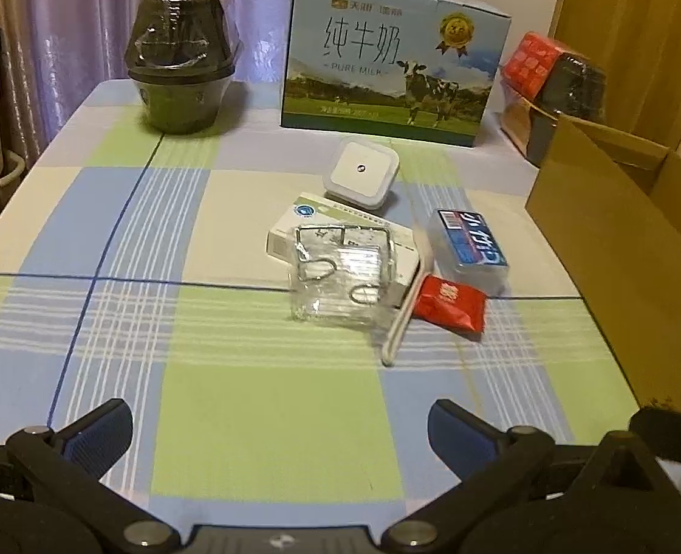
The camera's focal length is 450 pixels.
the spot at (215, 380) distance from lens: 11.1 inches
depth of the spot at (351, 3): 17.6 inches
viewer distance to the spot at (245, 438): 10.1 inches
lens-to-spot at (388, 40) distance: 19.1 inches
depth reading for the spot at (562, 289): 16.5 inches
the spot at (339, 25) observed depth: 18.3 inches
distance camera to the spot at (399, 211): 18.0 inches
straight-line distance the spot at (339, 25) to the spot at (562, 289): 14.6 inches
